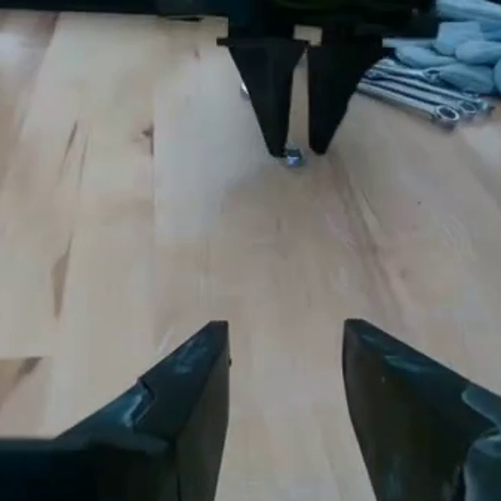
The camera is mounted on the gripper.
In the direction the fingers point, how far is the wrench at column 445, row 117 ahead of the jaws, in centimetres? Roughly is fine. 29
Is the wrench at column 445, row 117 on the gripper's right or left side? right
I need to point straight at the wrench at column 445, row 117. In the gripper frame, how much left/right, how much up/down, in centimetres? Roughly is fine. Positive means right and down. [15, -3]
